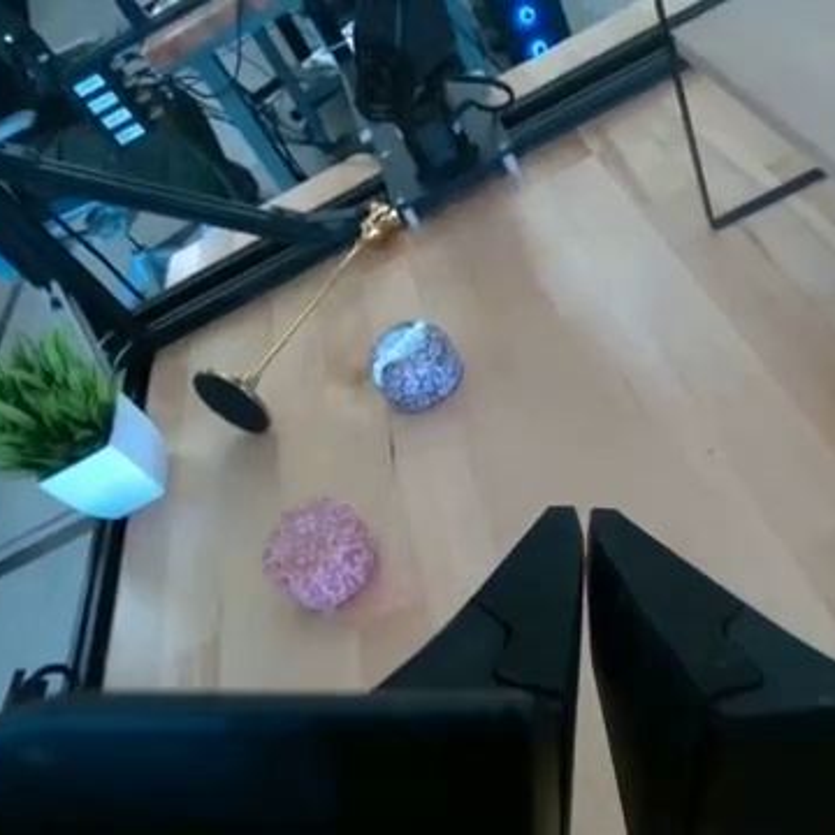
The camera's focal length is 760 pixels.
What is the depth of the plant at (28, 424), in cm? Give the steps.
Actual size ≈ 9.3 cm
Edges: (26, 471), (33, 339)
Size in the image = √((33 − 26)² + (471 − 339)²) = 132 px
Distance from the camera = focal length × actual size / size in the image = 760 × 9.3 / 132 = 53.5 cm
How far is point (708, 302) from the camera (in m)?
0.496
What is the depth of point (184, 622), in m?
0.495
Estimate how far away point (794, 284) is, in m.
0.477
